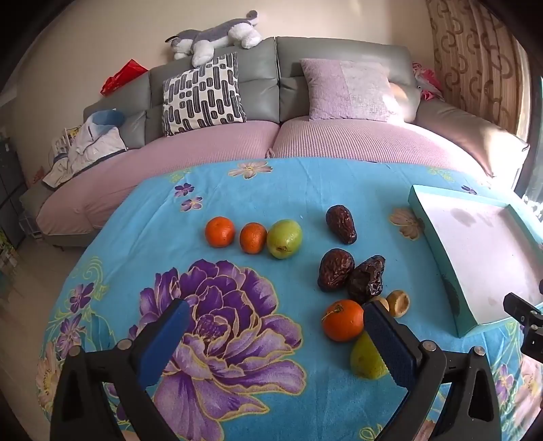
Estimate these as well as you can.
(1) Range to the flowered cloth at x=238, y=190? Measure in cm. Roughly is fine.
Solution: 35 centimeters
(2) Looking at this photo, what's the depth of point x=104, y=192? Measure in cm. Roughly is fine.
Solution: 56 centimeters
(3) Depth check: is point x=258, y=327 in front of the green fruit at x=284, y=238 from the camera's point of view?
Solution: yes
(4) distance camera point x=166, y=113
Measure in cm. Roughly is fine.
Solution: 73 centimeters
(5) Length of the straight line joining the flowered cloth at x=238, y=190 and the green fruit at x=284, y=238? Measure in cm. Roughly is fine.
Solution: 17 centimeters
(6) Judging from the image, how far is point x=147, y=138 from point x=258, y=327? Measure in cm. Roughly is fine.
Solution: 127 centimeters
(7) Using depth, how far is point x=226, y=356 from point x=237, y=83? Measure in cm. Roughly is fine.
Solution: 102 centimeters
